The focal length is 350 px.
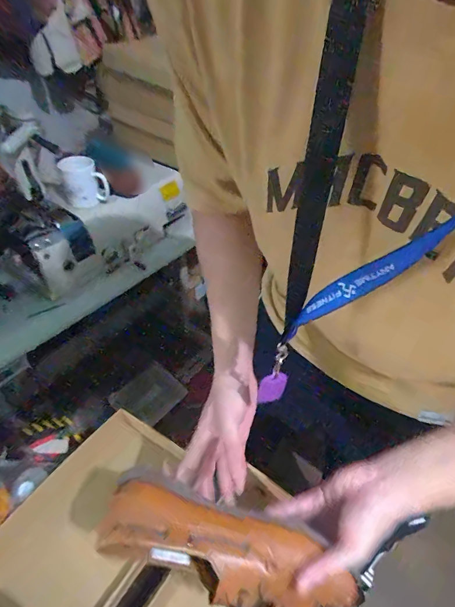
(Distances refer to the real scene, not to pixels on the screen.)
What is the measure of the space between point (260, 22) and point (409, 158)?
0.398ft

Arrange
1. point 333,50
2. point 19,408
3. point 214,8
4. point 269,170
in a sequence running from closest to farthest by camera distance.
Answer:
point 333,50 < point 214,8 < point 269,170 < point 19,408

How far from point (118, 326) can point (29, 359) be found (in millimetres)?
284

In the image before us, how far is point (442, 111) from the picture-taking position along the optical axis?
0.617 feet

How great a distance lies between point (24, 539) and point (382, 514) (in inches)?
21.17

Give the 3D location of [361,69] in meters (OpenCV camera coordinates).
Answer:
(0.073, -0.127, 0.191)

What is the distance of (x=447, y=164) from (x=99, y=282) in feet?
2.500

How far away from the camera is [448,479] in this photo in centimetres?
34.8

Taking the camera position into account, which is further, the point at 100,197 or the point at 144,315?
the point at 144,315

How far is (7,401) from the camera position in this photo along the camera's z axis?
2.884 ft

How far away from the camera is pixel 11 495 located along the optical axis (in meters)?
0.684

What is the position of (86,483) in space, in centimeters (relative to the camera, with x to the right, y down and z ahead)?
(-25.3, 32.4, 63.3)

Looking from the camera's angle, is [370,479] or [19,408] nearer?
[370,479]

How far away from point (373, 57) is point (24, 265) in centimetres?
83.9

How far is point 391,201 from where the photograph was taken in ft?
0.802

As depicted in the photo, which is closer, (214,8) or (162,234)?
(214,8)

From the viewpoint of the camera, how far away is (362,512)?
1.217 ft

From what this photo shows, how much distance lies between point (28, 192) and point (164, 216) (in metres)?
0.345

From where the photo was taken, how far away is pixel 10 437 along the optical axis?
0.927 m

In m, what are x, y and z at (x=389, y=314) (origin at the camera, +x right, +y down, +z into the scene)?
(0.155, 0.010, 0.337)

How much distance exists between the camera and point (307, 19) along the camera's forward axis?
0.204 meters

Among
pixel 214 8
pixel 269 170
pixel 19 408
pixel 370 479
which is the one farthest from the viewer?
pixel 19 408

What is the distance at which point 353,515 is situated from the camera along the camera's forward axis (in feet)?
1.225
